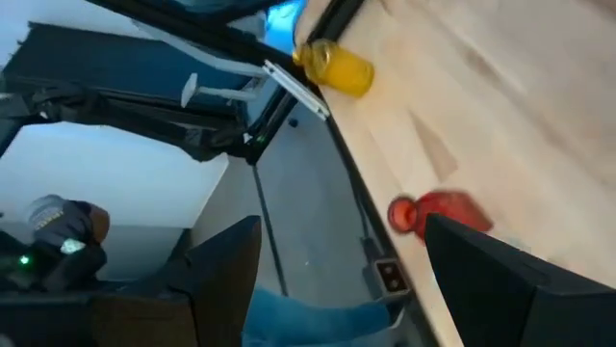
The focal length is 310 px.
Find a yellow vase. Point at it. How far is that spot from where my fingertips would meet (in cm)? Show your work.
Where the fingertips would meet: at (344, 227), depth: about 10.9 cm
Yellow vase: at (337, 68), depth: about 46.8 cm
Ahead = object depth - fingertip depth = 46.8 - 10.9 = 35.9 cm
Right of the fingertips: about 2.5 cm
Down from the fingertips: about -17.5 cm
Distance = sqrt(ahead^2 + right^2 + down^2) = sqrt(35.9^2 + 2.5^2 + (-17.5)^2) = 40.0 cm
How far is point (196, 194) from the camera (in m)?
3.388
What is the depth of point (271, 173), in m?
2.426
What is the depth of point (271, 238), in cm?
228.3
